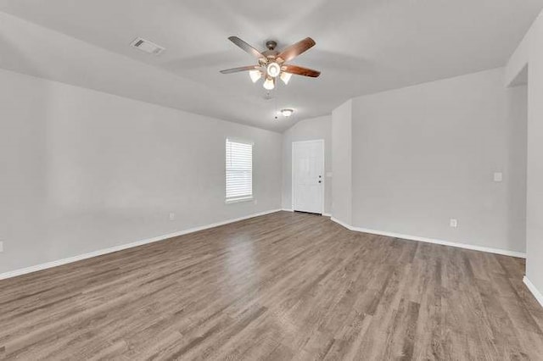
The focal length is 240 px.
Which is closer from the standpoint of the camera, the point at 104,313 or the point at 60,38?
the point at 104,313

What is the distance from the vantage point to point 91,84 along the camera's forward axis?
134 inches

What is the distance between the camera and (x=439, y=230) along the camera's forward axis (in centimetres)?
404

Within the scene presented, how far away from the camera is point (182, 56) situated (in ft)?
10.2

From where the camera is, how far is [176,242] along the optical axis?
13.9 feet

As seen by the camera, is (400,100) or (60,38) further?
(400,100)

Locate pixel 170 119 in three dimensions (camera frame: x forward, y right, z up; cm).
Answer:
(457, -194, 116)

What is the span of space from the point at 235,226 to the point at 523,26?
5276mm

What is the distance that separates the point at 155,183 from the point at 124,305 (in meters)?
2.52

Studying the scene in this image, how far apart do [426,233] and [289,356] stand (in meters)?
3.62

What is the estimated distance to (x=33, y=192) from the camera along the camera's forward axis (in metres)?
3.07

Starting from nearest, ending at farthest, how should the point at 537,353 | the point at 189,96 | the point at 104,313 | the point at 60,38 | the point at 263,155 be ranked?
the point at 537,353 < the point at 104,313 < the point at 60,38 < the point at 189,96 < the point at 263,155

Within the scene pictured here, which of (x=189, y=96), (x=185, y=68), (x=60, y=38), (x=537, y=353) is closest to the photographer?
(x=537, y=353)

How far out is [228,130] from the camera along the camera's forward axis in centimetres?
581

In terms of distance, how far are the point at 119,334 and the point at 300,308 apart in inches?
58.3

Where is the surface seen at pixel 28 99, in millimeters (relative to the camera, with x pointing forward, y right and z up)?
(3025, -3078, 1026)

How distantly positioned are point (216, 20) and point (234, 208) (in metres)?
4.30

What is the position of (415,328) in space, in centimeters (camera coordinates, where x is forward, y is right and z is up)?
(191, 115, -118)

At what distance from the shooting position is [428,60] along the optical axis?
10.8 ft

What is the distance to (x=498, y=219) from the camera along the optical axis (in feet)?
11.8

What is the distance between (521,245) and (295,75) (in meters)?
4.16

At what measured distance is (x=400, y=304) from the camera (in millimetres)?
2240

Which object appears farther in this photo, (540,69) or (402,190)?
(402,190)
